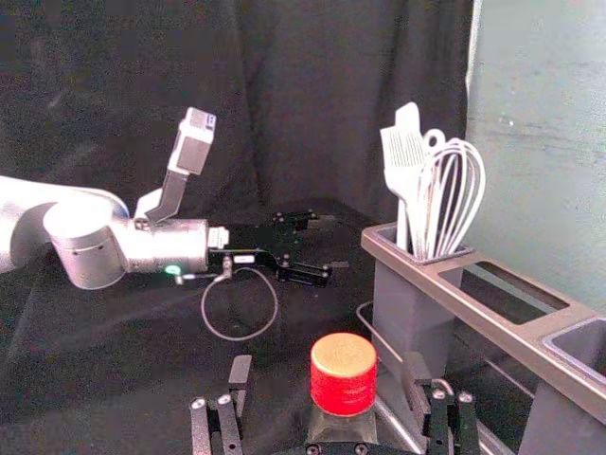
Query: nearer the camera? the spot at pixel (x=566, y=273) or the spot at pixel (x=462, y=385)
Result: The spot at pixel (x=462, y=385).
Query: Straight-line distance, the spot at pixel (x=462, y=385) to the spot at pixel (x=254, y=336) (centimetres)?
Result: 22.5 cm.
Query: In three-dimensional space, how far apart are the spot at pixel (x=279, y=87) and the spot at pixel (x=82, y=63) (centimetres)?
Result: 36.9 cm.
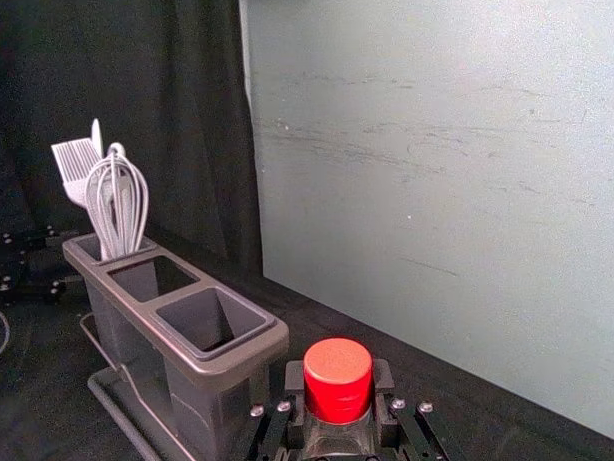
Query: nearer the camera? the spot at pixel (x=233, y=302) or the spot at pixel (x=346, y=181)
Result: The spot at pixel (x=233, y=302).
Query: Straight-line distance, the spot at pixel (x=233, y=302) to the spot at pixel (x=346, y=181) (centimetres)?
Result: 60.9 cm.
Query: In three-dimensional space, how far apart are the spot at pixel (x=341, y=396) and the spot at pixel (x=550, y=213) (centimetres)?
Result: 58.7 cm.
